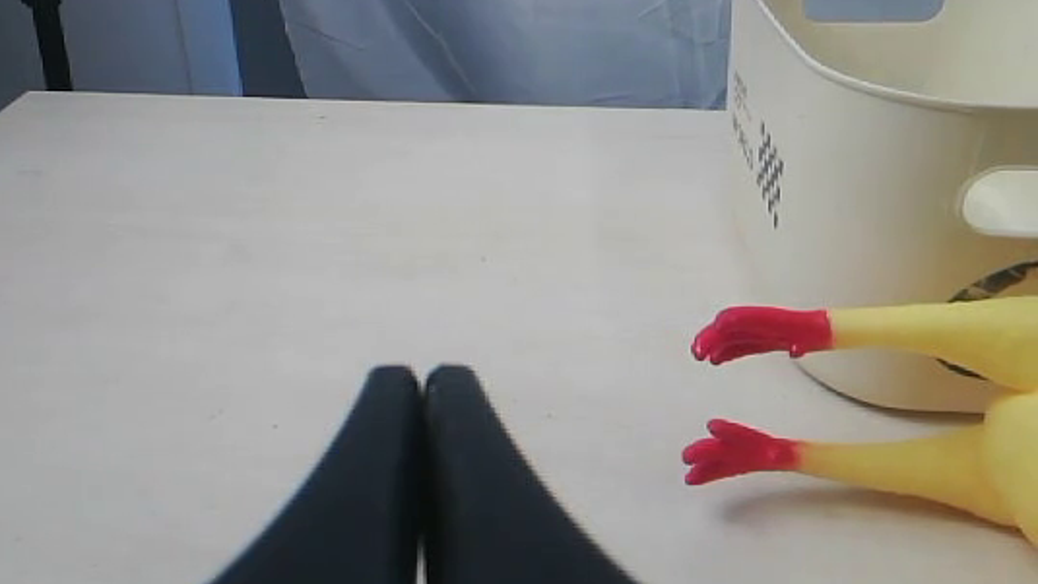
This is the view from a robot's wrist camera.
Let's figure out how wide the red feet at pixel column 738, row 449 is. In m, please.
Around 0.017 m, I'd say.

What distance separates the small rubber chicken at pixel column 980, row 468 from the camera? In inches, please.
Depth: 13.0 in.

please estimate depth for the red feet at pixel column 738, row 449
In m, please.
0.344 m.

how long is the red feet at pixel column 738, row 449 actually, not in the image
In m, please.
0.039 m, roughly.

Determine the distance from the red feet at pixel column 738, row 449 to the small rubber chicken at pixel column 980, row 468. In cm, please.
My estimate is 7.9 cm.

